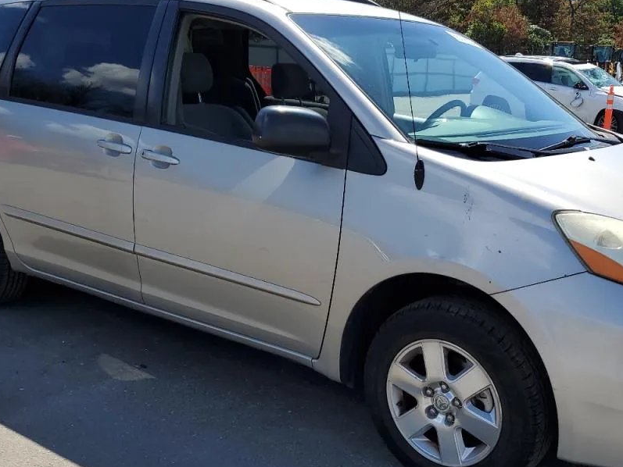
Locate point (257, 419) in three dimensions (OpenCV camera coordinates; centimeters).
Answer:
(-24, 84, 360)

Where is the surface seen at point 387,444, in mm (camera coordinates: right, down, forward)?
(305, 849, 3178)

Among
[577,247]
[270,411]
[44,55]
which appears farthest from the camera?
[44,55]

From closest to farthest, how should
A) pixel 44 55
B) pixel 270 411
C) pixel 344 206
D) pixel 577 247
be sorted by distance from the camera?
pixel 577 247, pixel 344 206, pixel 270 411, pixel 44 55

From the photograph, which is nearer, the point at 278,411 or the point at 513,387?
the point at 513,387

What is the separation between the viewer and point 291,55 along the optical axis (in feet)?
11.4

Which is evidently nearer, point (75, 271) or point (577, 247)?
point (577, 247)

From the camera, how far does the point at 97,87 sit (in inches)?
160

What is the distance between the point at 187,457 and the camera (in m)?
3.27

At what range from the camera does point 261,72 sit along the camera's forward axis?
4.32 metres

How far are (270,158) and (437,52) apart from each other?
116 centimetres

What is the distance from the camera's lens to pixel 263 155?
3.40 meters

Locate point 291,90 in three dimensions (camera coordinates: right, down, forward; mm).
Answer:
(-102, -739, 4168)

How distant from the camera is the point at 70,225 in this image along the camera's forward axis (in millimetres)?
4169

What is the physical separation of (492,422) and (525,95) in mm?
1845

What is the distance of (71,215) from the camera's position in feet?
13.6

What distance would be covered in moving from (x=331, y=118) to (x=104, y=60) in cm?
146

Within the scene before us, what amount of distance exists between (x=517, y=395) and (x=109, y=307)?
3050mm

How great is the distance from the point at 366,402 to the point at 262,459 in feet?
1.59

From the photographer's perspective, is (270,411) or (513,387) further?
(270,411)

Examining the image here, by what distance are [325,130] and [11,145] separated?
2.07m

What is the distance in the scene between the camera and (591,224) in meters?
2.67

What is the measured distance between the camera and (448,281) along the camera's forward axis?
2920 millimetres
